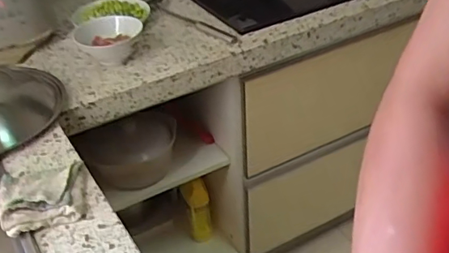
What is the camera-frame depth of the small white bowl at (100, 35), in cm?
99.9
